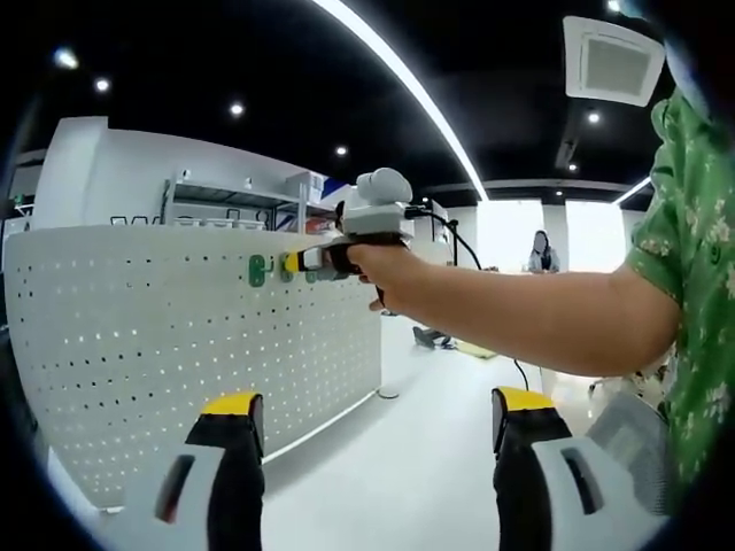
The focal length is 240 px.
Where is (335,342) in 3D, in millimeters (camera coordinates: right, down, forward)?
(-71, 116, 448)

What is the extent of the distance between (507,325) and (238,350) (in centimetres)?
31.6

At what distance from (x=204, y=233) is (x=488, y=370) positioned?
776 millimetres

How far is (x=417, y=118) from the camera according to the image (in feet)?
8.560

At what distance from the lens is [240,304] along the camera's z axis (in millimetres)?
286

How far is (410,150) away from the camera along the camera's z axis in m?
3.542

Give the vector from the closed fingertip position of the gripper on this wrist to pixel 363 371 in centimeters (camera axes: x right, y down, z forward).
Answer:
(-2.0, 15.5, 40.3)

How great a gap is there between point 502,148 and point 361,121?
224.8 centimetres

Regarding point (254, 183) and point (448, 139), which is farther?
point (254, 183)

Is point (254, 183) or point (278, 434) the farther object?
point (254, 183)

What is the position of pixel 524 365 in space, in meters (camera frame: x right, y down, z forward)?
(0.495, 0.276, 0.651)

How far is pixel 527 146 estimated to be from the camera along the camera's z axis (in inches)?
109.71

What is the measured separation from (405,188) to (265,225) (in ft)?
9.966

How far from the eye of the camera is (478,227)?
5318mm

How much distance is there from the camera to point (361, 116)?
2.569 meters

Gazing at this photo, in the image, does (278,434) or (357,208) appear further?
(278,434)

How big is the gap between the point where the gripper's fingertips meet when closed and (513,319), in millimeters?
129

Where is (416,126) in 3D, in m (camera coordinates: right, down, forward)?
(0.589, -2.119, 2.808)

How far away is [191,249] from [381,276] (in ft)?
0.734

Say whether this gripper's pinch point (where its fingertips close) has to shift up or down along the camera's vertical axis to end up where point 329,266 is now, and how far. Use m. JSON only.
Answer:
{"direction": "up", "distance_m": 0.067}

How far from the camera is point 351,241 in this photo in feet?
0.831

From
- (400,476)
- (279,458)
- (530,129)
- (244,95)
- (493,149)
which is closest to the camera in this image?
(400,476)

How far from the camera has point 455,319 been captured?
0.664ft

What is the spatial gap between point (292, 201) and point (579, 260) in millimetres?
5680

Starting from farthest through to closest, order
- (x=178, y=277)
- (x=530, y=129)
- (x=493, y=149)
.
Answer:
1. (x=493, y=149)
2. (x=530, y=129)
3. (x=178, y=277)

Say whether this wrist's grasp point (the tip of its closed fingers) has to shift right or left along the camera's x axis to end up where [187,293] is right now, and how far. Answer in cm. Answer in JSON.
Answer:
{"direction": "left", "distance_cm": 21.4}

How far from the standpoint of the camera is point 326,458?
326mm
